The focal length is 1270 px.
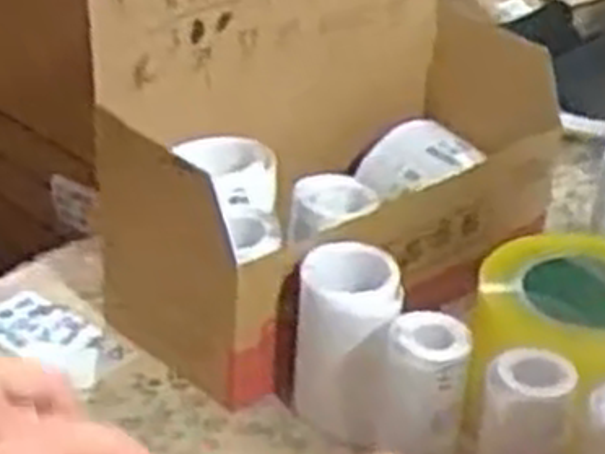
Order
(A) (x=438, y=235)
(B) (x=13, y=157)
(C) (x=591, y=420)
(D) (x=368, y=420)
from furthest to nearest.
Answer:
(B) (x=13, y=157) > (A) (x=438, y=235) > (D) (x=368, y=420) > (C) (x=591, y=420)

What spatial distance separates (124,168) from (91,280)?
0.12m

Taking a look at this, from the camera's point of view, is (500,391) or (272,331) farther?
(272,331)

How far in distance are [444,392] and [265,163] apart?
19.0 cm

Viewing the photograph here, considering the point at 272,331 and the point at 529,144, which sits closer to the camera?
the point at 272,331

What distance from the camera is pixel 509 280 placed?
0.75 meters

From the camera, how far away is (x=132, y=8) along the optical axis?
28.26 inches

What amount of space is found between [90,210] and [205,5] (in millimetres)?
535

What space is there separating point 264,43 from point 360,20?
0.290 ft

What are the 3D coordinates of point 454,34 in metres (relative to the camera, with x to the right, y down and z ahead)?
(0.105, -0.132, 0.870)

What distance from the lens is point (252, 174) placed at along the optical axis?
30.10 inches

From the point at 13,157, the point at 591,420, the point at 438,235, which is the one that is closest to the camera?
the point at 591,420

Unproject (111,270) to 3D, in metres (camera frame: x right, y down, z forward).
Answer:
(-0.124, 0.029, 0.840)

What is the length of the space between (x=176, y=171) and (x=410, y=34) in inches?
9.25

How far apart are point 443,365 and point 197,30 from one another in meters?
0.25

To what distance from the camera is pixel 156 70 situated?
751 mm

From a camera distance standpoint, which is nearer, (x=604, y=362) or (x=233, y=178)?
(x=604, y=362)

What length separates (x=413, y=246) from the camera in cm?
79.9

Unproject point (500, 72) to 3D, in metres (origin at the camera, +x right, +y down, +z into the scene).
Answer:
(0.138, -0.108, 0.878)

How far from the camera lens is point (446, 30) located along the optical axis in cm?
86.7

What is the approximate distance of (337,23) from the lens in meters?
0.83

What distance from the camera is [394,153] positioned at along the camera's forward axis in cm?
87.6

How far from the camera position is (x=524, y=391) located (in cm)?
63.9
